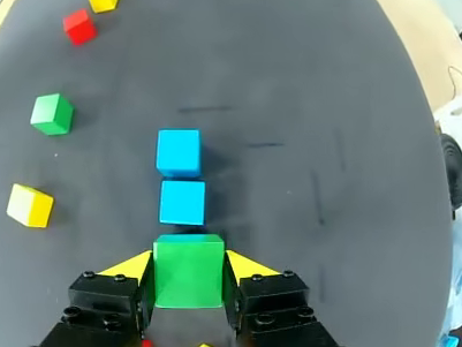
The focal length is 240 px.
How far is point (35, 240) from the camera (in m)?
0.192
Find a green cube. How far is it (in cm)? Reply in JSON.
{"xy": [53, 110], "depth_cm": 19.1}
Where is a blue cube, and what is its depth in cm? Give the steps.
Location: (183, 197)
Endpoints: (161, 202), (204, 203)
Span in pixels = √((204 - 161)² + (203 - 202)²) = 43 px
True span ≈ 3.0 cm
Distance = focal length · true span / span in pixels = 240 · 3.0 / 43 = 16.7 cm
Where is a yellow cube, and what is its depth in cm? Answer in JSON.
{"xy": [30, 205], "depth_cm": 16.9}
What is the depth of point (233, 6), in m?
0.251
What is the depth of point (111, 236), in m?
0.191
